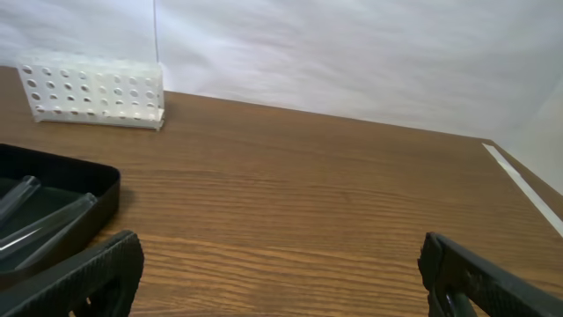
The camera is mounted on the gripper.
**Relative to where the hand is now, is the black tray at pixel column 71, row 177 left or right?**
Confirmed: left.

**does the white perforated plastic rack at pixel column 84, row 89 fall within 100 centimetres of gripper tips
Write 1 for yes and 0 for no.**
1

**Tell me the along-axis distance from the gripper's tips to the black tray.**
That'd be 16.9 centimetres.

